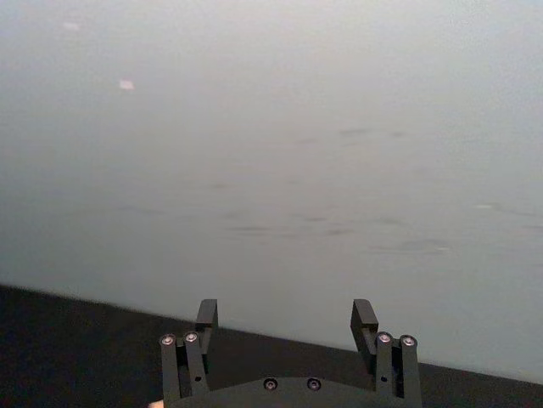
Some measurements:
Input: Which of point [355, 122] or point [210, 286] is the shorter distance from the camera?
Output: point [355, 122]
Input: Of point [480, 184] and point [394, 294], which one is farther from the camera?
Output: point [394, 294]
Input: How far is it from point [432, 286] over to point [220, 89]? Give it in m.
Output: around 0.353 meters
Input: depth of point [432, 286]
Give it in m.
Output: around 0.395 meters
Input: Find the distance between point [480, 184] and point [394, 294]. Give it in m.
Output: around 0.163 meters
